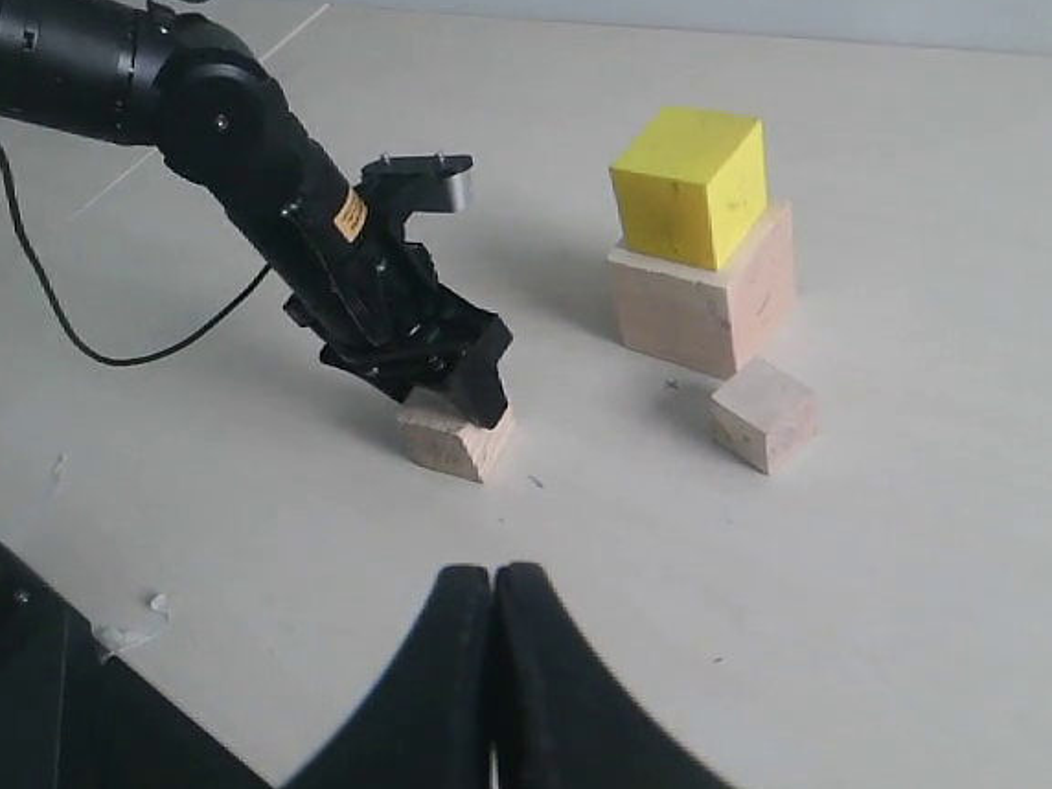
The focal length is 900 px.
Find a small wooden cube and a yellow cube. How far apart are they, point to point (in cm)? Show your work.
Small wooden cube: pixel (764, 411), depth ≈ 48.6 cm
Yellow cube: pixel (690, 177), depth ≈ 47.6 cm
Gap across the image ≈ 13.0 cm
Depth gap = 48.6 − 47.6 = 1.0 cm
Straight-line distance = √(gap across the image² + depth gap²) = √(13.0² + 1.0²) = 13.0 cm
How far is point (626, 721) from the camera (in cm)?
8.0
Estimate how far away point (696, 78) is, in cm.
78.4
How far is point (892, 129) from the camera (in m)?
0.665
